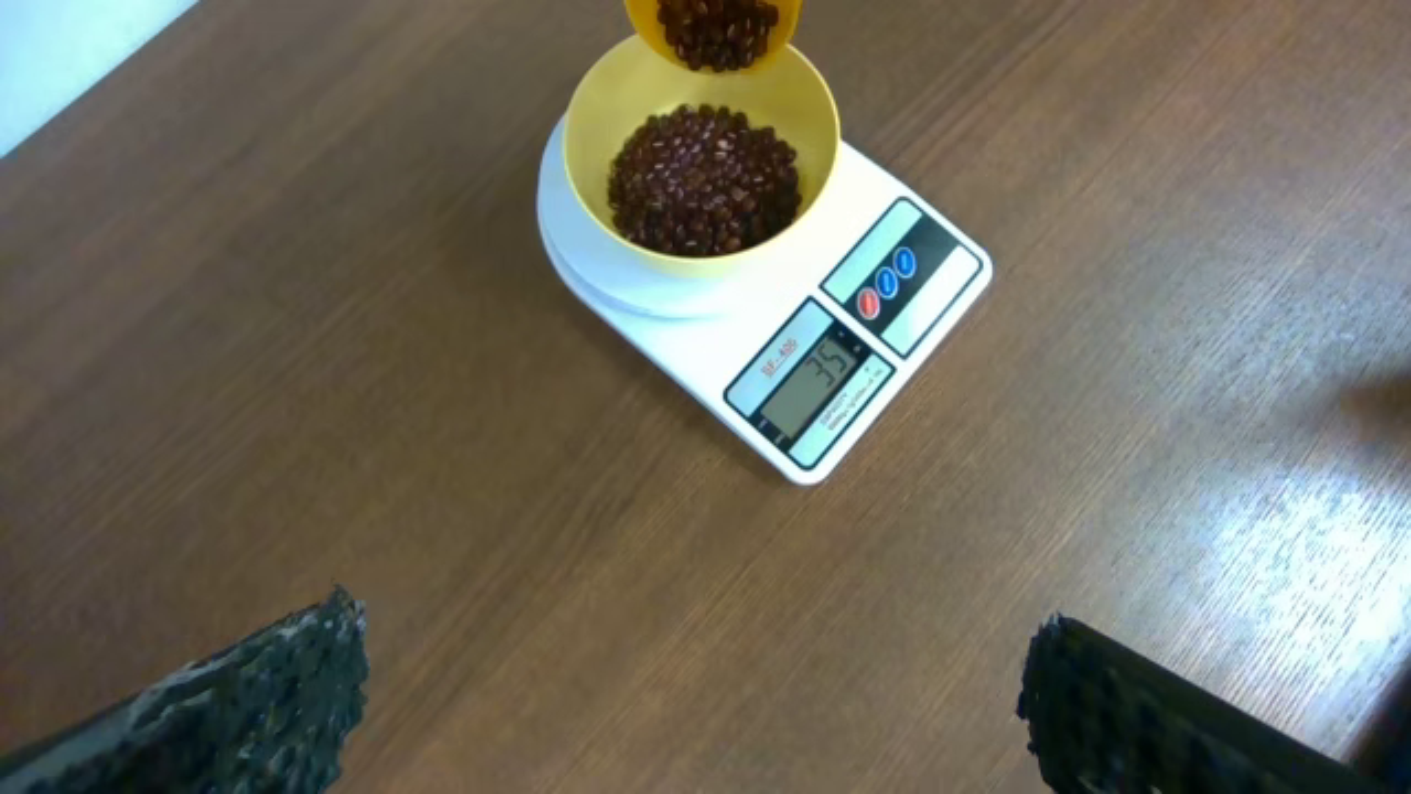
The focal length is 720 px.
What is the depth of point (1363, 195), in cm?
37.8
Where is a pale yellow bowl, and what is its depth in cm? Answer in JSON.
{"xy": [633, 87], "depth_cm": 33.7}
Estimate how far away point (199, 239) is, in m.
0.40
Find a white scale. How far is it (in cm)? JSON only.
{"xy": [796, 340], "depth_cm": 34.7}
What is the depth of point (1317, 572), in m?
0.33
